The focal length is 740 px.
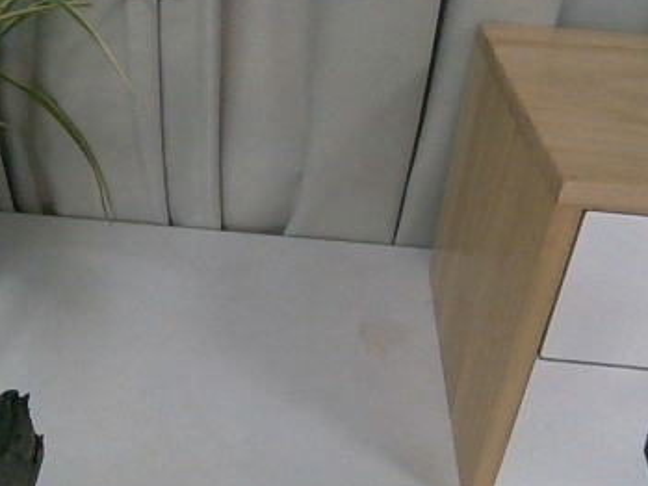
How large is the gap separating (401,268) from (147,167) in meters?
0.237

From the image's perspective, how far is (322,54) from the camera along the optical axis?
0.575 metres

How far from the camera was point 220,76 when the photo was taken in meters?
0.586

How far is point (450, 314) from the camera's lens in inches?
20.83

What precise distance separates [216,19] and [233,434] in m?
0.302

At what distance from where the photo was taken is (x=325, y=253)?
660mm

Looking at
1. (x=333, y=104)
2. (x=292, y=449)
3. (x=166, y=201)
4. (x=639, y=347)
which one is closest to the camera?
(x=639, y=347)

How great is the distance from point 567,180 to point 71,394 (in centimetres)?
33.8

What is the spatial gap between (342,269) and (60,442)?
28.6 centimetres

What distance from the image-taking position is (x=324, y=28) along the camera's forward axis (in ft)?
1.854

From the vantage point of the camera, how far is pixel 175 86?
59.4cm

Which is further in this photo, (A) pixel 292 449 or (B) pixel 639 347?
(A) pixel 292 449

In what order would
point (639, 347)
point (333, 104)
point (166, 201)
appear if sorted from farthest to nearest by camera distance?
point (166, 201) → point (333, 104) → point (639, 347)

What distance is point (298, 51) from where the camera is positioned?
585 mm

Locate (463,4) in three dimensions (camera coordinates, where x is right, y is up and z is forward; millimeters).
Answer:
(99, 170, 547)

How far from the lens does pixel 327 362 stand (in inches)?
20.95

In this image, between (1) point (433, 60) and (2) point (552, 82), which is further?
(1) point (433, 60)

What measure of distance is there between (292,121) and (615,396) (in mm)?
349

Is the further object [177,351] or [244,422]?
[177,351]

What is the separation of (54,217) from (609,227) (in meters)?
0.504

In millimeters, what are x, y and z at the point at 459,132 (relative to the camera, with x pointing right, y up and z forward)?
(102, 84, 578)

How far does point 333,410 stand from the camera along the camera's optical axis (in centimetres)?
49.1

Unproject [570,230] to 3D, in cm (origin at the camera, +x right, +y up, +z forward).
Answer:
(10.4, 0.5, 32.4)
